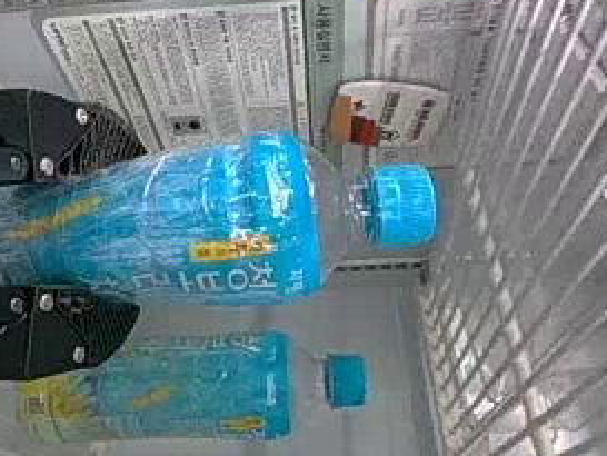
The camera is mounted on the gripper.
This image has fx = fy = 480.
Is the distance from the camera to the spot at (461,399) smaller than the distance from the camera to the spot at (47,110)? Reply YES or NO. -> NO.
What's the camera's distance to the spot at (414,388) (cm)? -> 42.7cm.
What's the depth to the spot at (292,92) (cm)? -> 29.2cm.
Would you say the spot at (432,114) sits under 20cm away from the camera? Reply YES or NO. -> NO.
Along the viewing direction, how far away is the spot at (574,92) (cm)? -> 17.3cm.
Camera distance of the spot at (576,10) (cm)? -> 16.1cm.
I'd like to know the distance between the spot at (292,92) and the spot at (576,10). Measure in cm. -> 16.3cm.
